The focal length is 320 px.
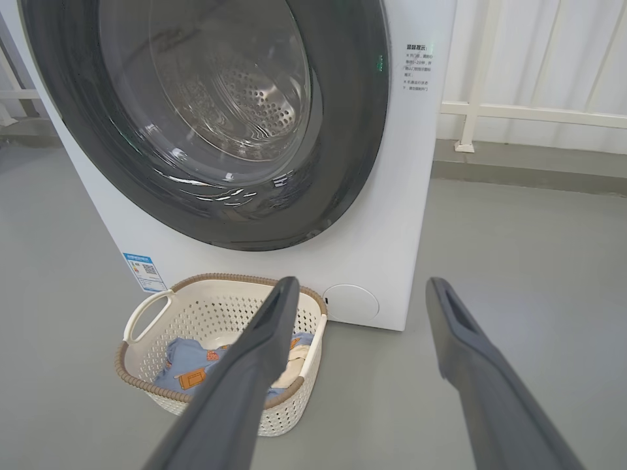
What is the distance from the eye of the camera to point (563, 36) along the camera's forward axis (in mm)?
921

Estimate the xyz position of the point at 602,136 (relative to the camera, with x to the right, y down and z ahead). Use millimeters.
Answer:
(1072, -368, 1073)

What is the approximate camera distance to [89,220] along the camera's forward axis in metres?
1.050

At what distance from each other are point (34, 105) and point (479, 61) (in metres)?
1.889

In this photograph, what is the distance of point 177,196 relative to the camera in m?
0.501

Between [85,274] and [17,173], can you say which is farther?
[17,173]

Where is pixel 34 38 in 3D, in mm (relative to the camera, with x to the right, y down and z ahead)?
(-341, -241, 413)

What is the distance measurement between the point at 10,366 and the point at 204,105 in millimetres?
609

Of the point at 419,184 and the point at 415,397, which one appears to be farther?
the point at 415,397

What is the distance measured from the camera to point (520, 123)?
1147 millimetres

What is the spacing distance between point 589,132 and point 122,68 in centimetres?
143.0

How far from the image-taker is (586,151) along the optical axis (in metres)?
1.117

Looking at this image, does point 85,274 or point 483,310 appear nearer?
point 483,310

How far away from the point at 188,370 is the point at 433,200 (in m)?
0.827

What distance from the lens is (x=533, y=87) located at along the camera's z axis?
102.1 cm

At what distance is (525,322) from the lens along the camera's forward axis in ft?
2.002

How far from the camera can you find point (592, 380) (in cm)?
49.8

